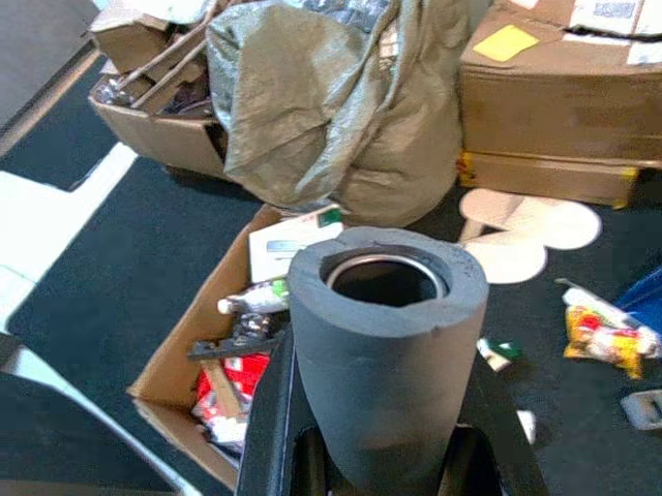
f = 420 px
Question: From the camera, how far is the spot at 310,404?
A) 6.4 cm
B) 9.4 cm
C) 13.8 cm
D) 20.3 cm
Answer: A) 6.4 cm

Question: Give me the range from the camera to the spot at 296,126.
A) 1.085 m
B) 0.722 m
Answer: B) 0.722 m

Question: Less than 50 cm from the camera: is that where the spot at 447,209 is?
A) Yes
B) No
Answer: B) No

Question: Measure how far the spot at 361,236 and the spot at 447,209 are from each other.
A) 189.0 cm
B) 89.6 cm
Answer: B) 89.6 cm

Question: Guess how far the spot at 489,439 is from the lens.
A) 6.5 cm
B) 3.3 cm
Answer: A) 6.5 cm

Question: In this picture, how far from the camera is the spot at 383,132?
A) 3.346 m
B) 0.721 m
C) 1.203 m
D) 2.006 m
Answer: B) 0.721 m

